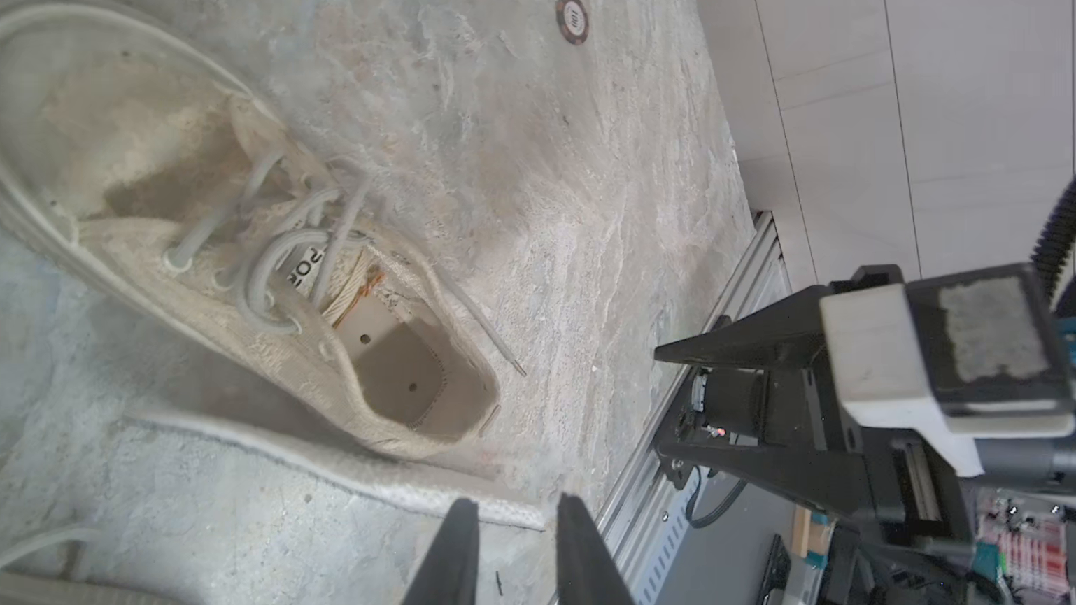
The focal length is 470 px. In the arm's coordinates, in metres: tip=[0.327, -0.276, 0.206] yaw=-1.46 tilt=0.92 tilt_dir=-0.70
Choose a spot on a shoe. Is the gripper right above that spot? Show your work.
Shoe: pixel (102, 135)
Going straight down, the gripper lands at: (256, 389)
Error right in the image ≈ -0.065 m
Error up in the image ≈ 0.095 m
Image right, in the arm's axes = (cos(yaw), sin(yaw)) = (cos(-1.46), sin(-1.46)) = (0.111, -0.994)
Image up, in the arm's axes = (-sin(yaw), cos(yaw)) = (0.994, 0.111)
Move = error right * image right + error up * image up = -0.065 * (0.111, -0.994) + 0.095 * (0.994, 0.111) = (0.087, 0.075) m
New position = tip + move = (0.327, -0.276) + (0.087, 0.075) = (0.414, -0.201) m
Distance to move = sqrt(0.087^2 + 0.075^2) = 0.115 m
Lined up (within 0.02 m)? 0.115 >= 0.02, so no
